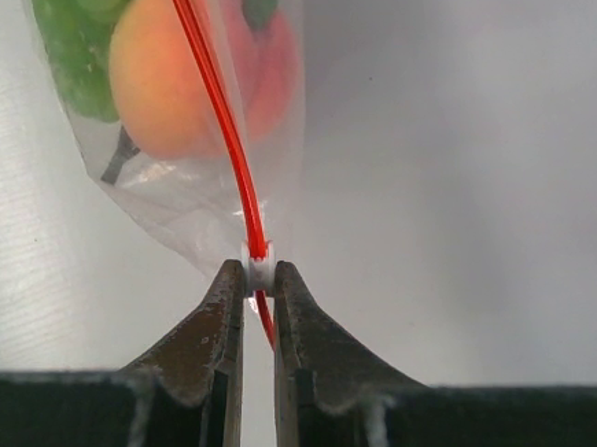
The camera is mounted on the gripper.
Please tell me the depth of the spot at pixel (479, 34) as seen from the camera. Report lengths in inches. 14.5
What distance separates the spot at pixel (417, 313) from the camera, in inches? 13.7
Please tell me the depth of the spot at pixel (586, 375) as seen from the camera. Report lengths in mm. 354
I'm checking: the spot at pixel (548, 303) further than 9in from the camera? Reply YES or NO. YES
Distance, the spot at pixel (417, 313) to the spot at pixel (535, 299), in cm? 7.8
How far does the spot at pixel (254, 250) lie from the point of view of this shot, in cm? 14.5
